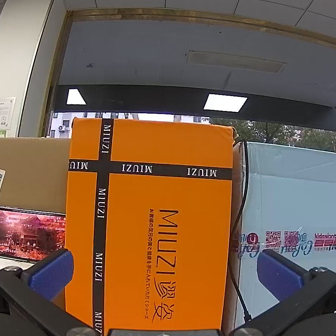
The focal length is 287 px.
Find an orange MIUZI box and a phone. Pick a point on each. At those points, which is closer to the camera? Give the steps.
Orange MIUZI box: at (156, 224), depth ≈ 34.6 cm
Phone: at (21, 234), depth ≈ 38.5 cm
Depths: 34.6 < 38.5
Closer: orange MIUZI box
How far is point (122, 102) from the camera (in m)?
3.84
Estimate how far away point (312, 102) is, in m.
3.83
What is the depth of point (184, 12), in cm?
227.9
